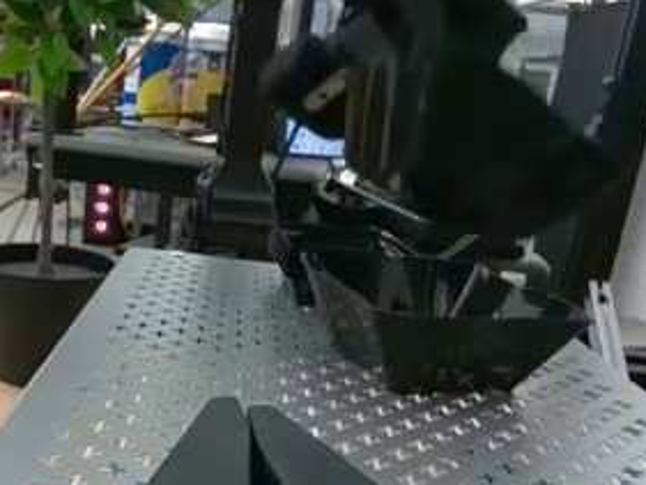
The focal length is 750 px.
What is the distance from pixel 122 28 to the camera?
52.7 cm

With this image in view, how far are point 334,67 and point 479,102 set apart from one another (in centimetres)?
9.8

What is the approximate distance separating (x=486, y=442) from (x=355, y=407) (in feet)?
0.129

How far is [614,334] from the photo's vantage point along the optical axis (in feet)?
2.638

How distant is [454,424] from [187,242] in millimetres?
520

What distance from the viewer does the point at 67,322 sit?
598 mm

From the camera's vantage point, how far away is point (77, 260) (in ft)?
2.182

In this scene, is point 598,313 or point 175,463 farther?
point 598,313

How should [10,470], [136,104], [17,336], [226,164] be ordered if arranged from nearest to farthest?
[10,470]
[17,336]
[226,164]
[136,104]

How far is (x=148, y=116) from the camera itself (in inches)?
59.07

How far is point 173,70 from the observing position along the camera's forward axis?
1492 mm

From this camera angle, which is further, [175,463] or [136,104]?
[136,104]

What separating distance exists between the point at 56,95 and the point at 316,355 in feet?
1.160

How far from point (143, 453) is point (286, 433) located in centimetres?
11.0

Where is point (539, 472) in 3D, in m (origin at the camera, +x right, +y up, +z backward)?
(0.058, -0.063, -0.212)

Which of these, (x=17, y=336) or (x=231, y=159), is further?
(x=231, y=159)

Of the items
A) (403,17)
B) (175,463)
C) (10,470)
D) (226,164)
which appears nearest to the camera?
(175,463)

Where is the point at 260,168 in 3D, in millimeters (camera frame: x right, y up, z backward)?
(-61, 68, -707)

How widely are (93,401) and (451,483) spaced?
0.104 m

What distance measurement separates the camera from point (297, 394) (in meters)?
0.242

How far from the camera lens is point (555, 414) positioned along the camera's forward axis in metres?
0.257

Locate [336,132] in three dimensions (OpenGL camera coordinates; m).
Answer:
(0.005, 0.061, -0.429)

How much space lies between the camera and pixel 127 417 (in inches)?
8.11
